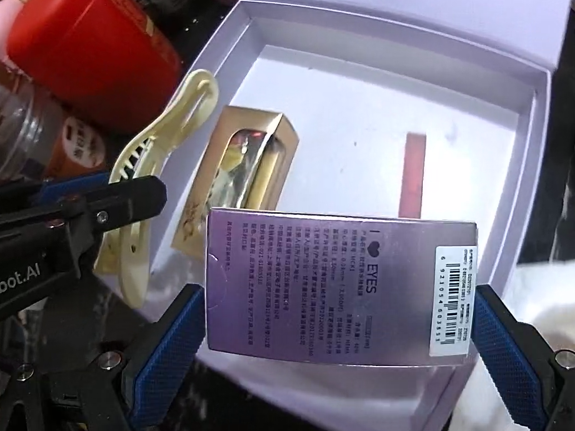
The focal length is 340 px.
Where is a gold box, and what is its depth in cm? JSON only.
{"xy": [251, 148], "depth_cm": 19.8}
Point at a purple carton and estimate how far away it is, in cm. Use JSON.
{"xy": [306, 288], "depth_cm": 10.5}
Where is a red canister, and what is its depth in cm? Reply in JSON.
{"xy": [84, 40], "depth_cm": 16.9}
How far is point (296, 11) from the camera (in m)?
0.213
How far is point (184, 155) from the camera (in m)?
0.230
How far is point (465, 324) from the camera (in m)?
0.102
